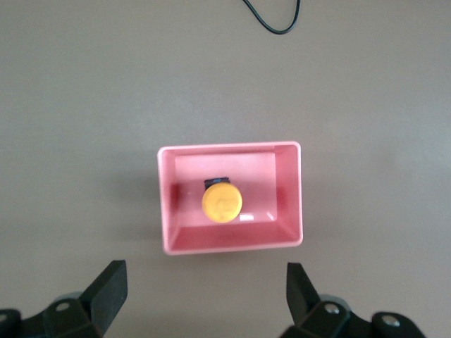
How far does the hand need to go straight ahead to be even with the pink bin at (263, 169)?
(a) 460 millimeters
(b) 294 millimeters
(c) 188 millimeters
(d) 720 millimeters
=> c
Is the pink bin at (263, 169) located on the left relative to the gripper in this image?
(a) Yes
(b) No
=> b
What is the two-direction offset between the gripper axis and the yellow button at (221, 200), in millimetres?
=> right by 6 millimeters; up by 19 millimeters
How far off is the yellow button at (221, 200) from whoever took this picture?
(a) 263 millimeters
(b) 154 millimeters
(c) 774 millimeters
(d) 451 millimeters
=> a
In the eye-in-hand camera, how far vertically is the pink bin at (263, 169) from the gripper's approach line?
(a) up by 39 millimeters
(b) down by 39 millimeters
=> a
